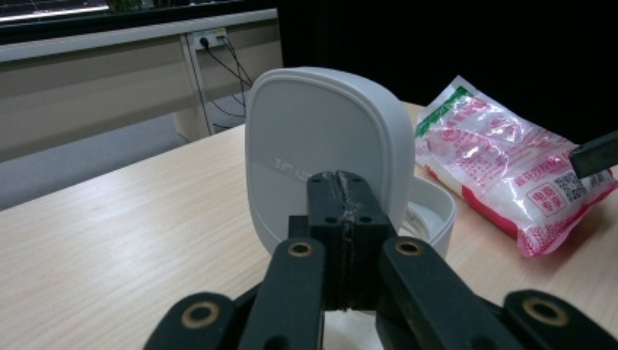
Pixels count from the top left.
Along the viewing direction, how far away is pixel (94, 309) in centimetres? 24.5 cm.
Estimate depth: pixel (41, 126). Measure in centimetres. 131.3 cm.
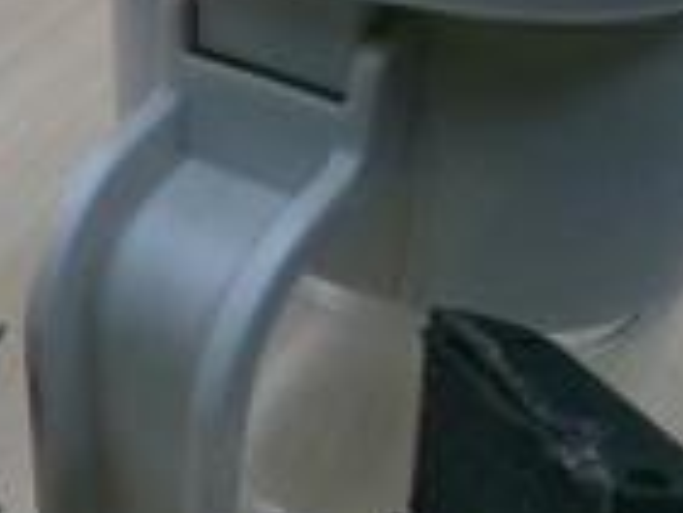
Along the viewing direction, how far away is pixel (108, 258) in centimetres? 10.4 cm.
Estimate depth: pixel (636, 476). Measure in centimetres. 7.7 cm.
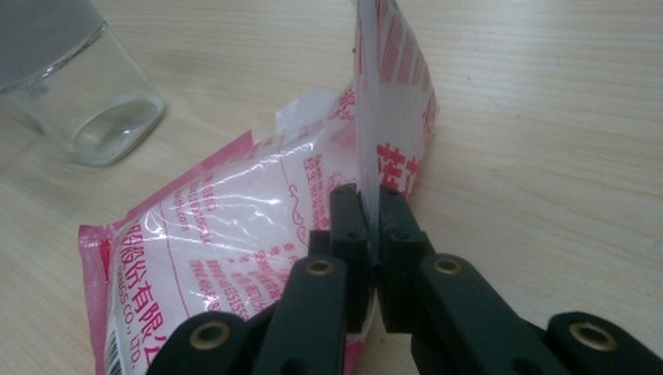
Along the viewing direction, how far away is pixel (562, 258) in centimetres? 13.3 cm.
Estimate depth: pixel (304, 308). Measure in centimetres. 5.9 cm.
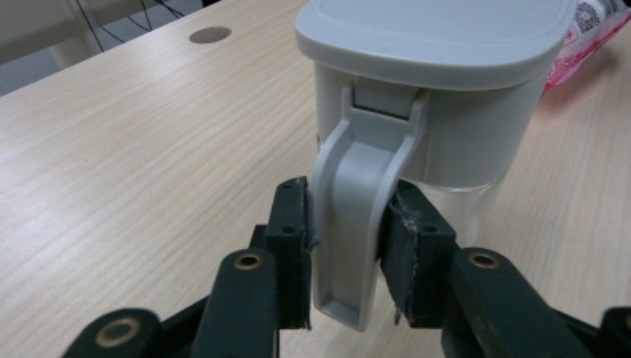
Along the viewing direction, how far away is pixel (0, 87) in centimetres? 179.9 cm.
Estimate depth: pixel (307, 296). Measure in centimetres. 7.9 cm.
